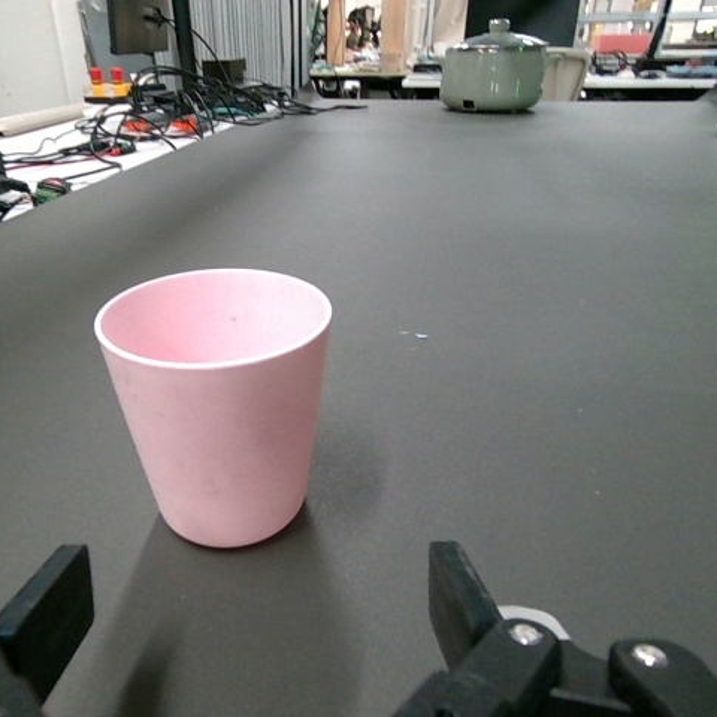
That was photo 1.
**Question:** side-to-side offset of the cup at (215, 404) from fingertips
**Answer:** Just about 1.4 cm to the left.

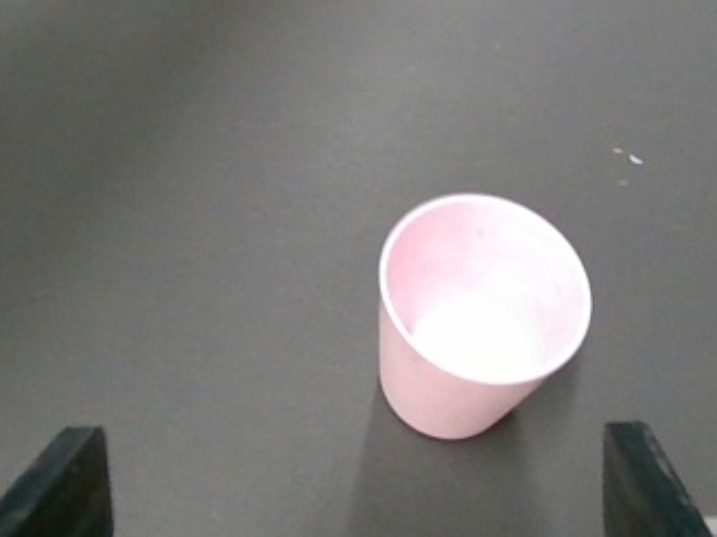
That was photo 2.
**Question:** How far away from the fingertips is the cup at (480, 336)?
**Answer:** The gap is 20.3 cm.

